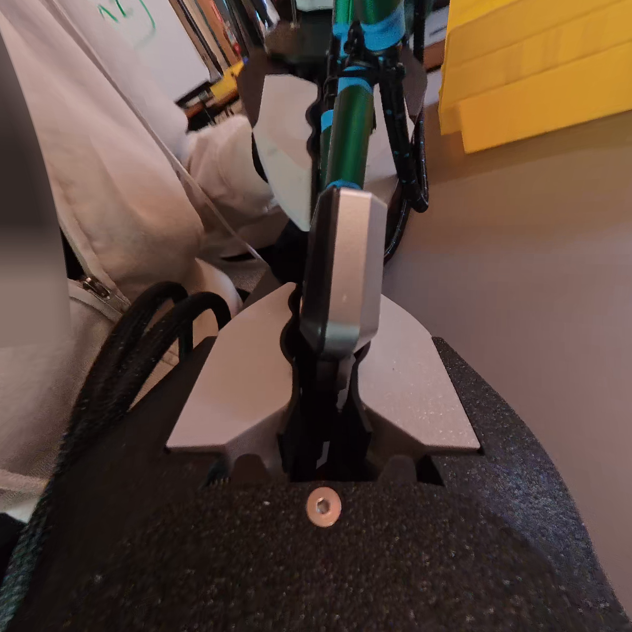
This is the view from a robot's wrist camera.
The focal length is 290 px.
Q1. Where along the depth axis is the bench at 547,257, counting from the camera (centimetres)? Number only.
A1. 17.2

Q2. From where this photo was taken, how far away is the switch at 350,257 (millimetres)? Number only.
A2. 66

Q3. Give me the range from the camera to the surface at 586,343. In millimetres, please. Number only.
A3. 136

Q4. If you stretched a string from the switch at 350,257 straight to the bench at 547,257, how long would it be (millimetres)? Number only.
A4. 173

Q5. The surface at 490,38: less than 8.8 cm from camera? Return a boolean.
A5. False

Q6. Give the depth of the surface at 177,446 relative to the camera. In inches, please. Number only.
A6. 2.6

